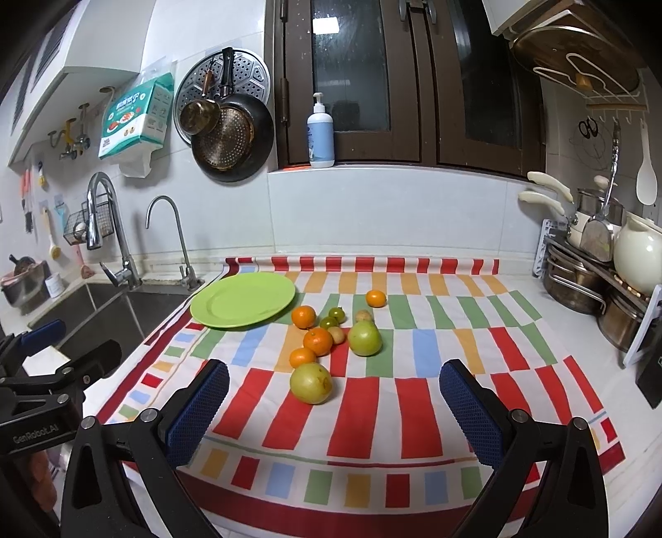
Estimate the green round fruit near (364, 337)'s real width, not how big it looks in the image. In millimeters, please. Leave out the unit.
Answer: 45
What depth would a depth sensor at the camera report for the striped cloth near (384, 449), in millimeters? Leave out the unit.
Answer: 220
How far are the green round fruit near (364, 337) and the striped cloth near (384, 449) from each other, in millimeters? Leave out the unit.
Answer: 155
